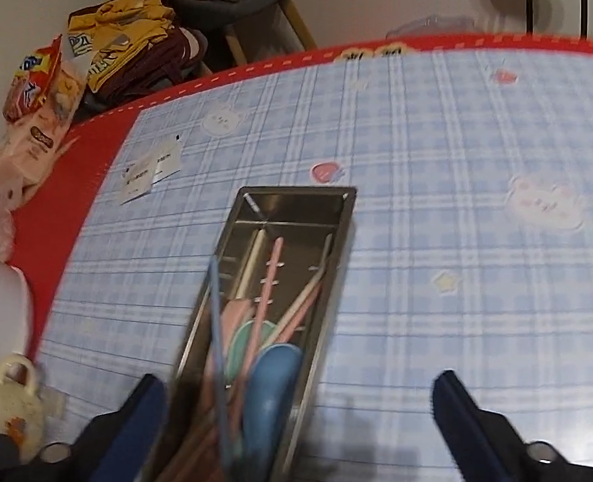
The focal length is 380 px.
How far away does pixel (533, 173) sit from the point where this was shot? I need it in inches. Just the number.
10.4

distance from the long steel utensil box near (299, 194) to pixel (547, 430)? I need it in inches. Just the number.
9.3

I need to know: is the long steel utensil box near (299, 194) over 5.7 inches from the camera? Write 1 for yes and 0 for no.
1

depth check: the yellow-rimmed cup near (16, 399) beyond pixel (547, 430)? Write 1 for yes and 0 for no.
1

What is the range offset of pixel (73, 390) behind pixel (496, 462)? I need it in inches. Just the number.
9.3

